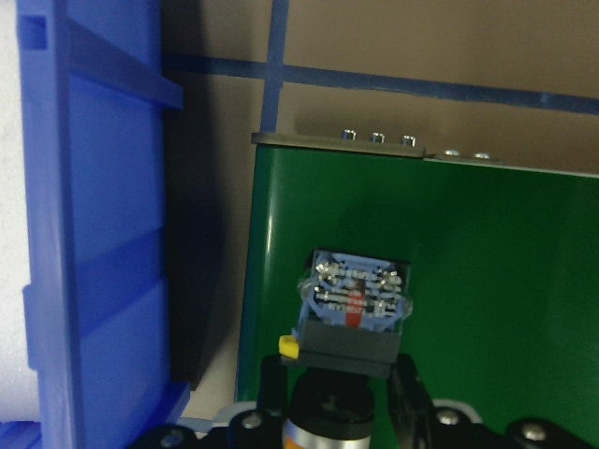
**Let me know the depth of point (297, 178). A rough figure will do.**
approximately 22 cm

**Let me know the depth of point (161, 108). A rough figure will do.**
approximately 25 cm

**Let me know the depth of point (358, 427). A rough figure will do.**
approximately 14 cm

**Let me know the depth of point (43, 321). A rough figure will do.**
approximately 15 cm

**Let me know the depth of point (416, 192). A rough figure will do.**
approximately 22 cm

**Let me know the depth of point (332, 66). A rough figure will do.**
approximately 28 cm

